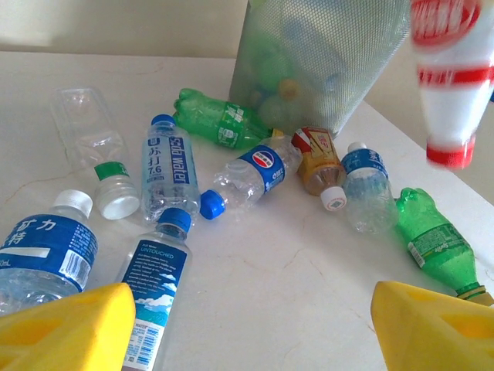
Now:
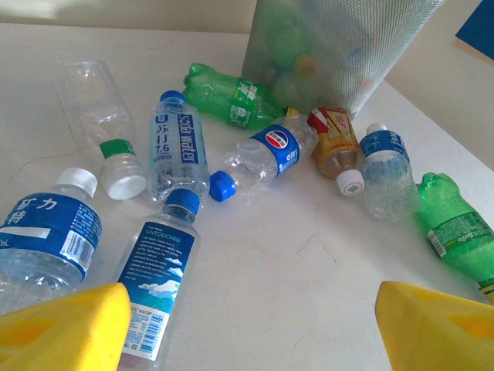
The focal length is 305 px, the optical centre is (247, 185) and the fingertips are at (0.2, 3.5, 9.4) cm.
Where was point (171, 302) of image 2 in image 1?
[166, 316]
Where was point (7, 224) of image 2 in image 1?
[7, 245]
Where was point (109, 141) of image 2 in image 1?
[103, 163]
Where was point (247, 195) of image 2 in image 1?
[236, 213]
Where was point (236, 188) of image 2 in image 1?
[225, 206]
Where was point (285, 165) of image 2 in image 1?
[272, 183]
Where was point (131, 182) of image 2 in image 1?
[125, 203]
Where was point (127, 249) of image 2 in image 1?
[123, 266]
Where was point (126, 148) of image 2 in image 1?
[120, 170]
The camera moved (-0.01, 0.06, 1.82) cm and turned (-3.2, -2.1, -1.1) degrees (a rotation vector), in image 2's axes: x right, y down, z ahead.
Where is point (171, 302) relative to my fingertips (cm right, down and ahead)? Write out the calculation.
Match in image 1: (166, 316)
Lens distortion: small
Without the rotation = (166, 316) rotated by (3.2, 2.1, 1.1) degrees = (177, 294)
Disparity in y = 294 − 302 = -8 px, too small to triangulate
Depth by eye ≈ 20.3 cm
Right of the camera = (x − centre x) × depth / focal length = (171 − 247) × 20.3 / 305 = -5.1 cm
Down from the camera = (y − centre y) × depth / focal length = (302 − 185) × 20.3 / 305 = 7.8 cm
Offset = (right, down, depth) − fingertips = (-5.1, 7.8, 20.3) − (0.2, 3.5, 9.4) = (-5.3, 4.3, 10.9) cm
Between the fingers? no
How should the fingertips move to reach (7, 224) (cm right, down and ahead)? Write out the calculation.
Match in image 1: (7, 245)
Lens distortion: small
Without the rotation = (7, 245) rotated by (3.2, 2.1, 1.1) degrees = (26, 222)
Disparity in x = 26 − 7 = 19 px
Pixels from centre = 26 − 247 = -221 px
Depth = (focal length × move right − pixels from centre × move ahead) / disparity = (305 × (-0.01) − (-221) × 1.82) / 19 = (-3.05 − (-402.22)) / 19 = 399.17 / 19 = 21.0 cm
Right of the camera ≈ -16.8 cm
Down from the camera ≈ 2.8 cm
Offset = (right, down, depth) − fingertips = (-16.8, 2.8, 21.0) − (0.2, 3.5, 9.4) = (-17.0, -0.7, 11.6) cm
Between the fingers? no
